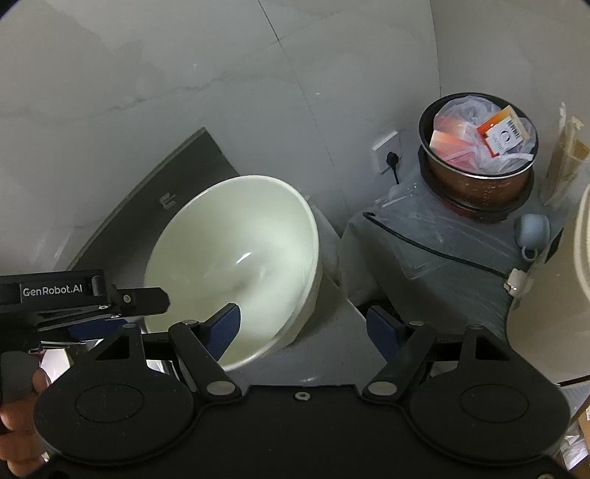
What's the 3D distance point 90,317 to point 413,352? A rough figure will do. about 16 centimeters
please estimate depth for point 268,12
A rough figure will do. about 29 centimeters
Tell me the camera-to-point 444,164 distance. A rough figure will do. about 38 centimeters
